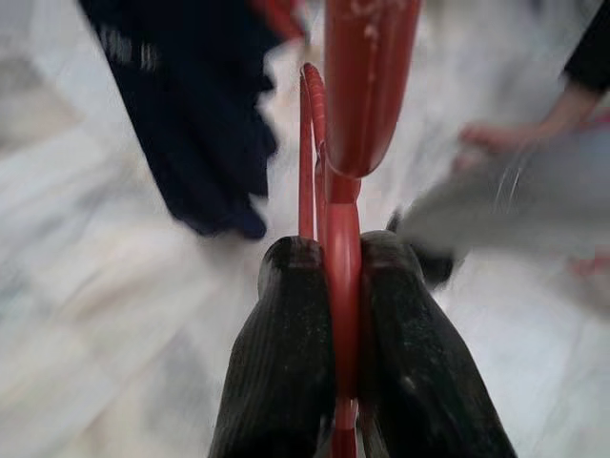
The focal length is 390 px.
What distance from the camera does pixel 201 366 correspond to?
769 mm

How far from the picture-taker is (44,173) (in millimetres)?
848

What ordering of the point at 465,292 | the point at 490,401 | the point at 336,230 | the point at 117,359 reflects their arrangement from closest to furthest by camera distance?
the point at 490,401 < the point at 336,230 < the point at 117,359 < the point at 465,292

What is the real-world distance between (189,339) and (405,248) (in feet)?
2.57

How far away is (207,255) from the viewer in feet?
2.76

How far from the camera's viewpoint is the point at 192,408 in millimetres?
739

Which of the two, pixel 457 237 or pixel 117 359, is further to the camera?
pixel 117 359

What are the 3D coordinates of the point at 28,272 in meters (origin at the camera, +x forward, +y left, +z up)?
(0.793, 0.585, -0.091)

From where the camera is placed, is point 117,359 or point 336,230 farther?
point 117,359

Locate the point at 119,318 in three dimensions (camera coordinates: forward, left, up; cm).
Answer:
(78.2, 38.9, -18.3)

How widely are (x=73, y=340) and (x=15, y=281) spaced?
179 mm

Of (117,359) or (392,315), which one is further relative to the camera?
(117,359)

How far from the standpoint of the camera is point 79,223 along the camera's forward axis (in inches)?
32.67

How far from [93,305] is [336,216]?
2.781 feet

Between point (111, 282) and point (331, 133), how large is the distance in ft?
2.81

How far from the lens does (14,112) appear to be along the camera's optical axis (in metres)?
0.88

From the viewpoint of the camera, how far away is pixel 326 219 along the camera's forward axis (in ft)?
0.28

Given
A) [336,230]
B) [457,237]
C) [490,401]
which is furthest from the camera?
[457,237]

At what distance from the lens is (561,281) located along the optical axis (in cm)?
89.8

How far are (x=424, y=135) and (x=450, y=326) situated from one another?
980 millimetres

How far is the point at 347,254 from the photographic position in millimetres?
80

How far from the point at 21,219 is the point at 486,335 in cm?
103.5

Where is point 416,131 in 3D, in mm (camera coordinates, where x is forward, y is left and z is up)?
(978, -267, 245)
